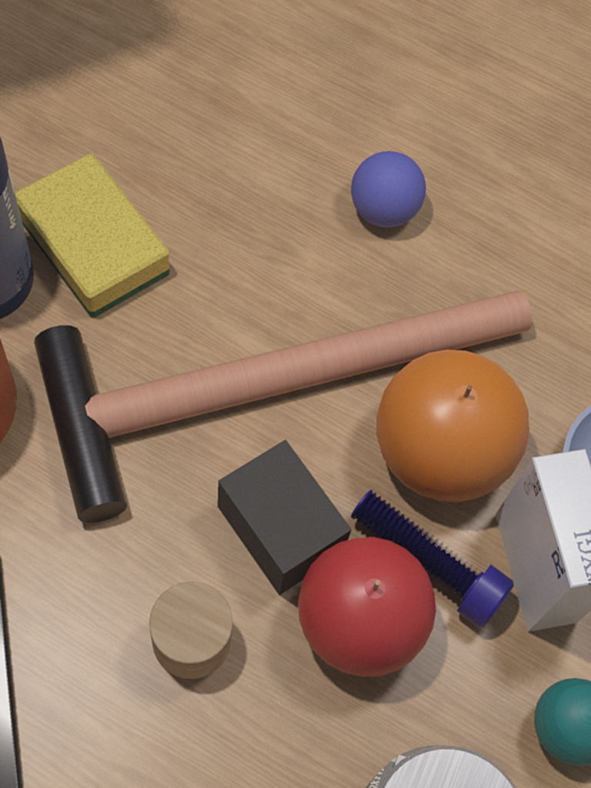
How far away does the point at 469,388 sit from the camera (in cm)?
61.1

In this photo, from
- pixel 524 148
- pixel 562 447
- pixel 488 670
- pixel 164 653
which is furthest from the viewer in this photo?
pixel 524 148

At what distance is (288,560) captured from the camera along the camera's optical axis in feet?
2.01

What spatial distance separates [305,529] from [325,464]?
0.07m

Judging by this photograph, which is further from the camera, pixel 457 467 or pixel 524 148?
pixel 524 148

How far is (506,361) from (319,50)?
0.26 meters

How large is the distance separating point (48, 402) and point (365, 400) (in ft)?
0.59

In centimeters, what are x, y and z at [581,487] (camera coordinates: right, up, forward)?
(14.1, -4.6, 59.2)

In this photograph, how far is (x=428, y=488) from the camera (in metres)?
0.63

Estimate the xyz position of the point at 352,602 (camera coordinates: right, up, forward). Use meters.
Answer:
(0.027, -0.101, 0.583)

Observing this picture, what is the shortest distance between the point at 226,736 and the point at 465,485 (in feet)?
0.58

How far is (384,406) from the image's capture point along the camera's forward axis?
25.28 inches

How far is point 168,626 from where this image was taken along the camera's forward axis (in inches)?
23.55

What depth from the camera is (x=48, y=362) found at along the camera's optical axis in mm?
670

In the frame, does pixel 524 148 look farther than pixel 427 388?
Yes

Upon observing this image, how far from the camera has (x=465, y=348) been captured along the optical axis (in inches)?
28.31

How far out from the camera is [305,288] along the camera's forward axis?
0.73 metres
